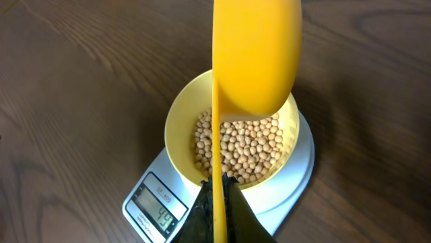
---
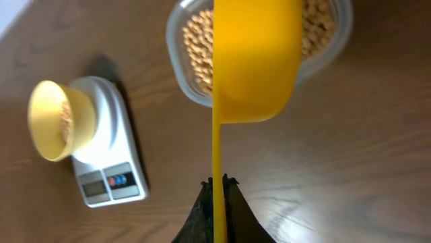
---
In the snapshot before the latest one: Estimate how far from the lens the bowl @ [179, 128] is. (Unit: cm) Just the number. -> 21.9
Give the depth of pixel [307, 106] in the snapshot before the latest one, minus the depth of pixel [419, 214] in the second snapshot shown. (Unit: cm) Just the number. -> 6.5
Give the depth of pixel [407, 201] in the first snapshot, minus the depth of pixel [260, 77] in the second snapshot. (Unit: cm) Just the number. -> 10.4
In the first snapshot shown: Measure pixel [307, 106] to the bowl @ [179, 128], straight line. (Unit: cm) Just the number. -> 15.4
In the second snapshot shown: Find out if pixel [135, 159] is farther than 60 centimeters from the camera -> nope
